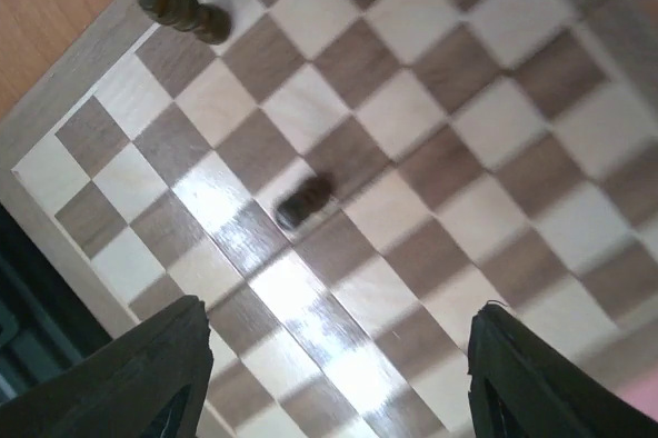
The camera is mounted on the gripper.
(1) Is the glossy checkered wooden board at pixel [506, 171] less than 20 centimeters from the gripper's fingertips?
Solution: yes
